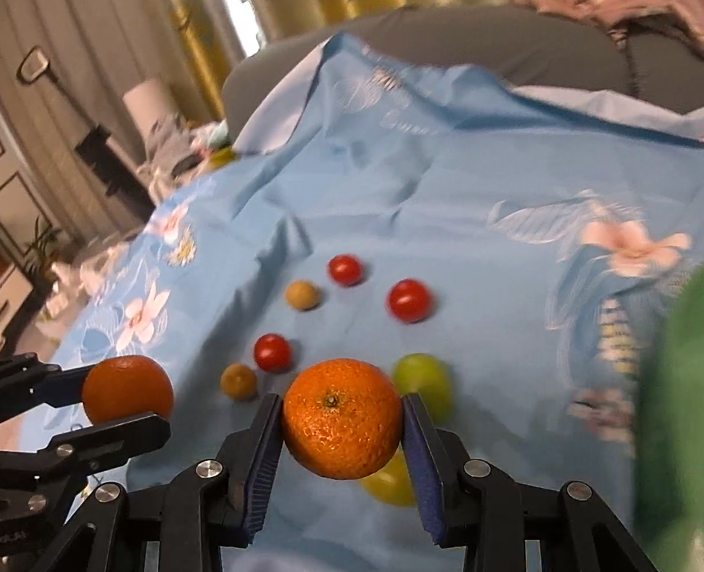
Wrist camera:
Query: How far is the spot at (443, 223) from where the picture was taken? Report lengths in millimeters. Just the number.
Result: 290
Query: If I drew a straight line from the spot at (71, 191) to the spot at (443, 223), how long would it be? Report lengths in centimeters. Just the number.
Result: 216.6
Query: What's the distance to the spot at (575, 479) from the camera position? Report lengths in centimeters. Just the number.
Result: 12.1
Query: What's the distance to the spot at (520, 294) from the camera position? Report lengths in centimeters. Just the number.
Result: 23.8
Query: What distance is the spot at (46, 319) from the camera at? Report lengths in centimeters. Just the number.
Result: 68.7
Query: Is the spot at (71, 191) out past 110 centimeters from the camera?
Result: yes
